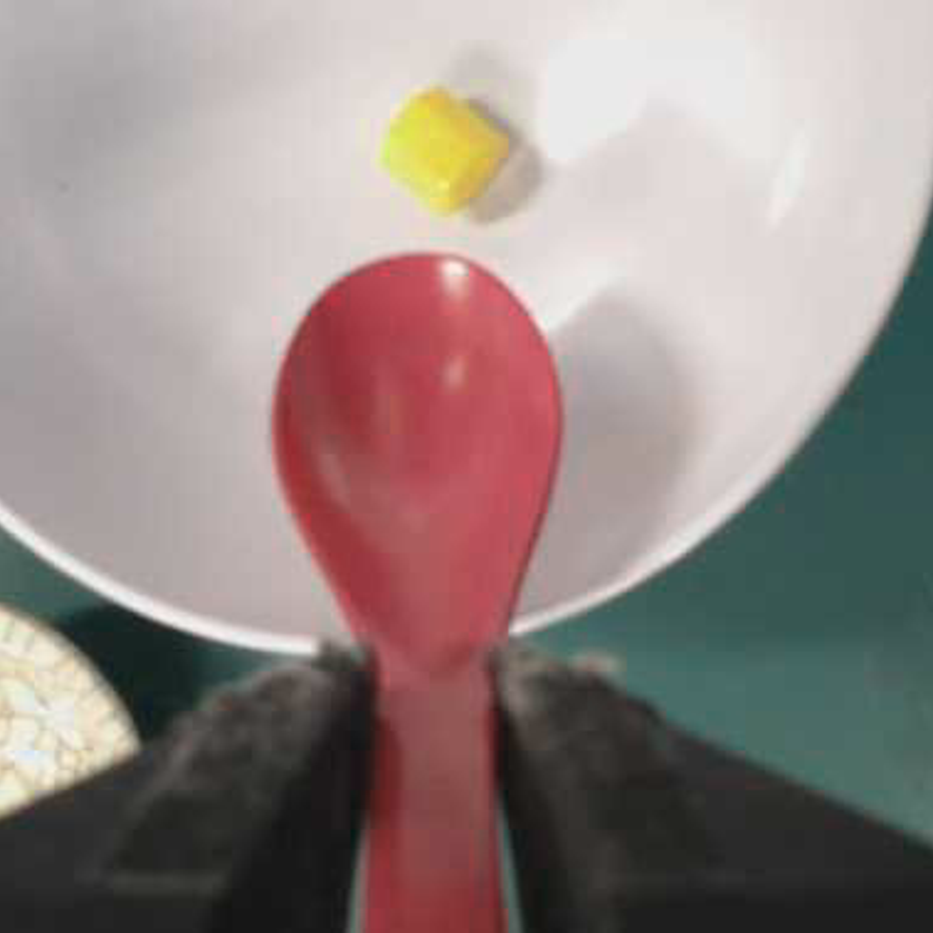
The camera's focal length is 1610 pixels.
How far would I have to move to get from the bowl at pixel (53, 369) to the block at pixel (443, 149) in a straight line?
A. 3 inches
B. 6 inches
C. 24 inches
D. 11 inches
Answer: A. 3 inches
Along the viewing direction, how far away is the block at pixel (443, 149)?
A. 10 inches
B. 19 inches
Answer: A. 10 inches
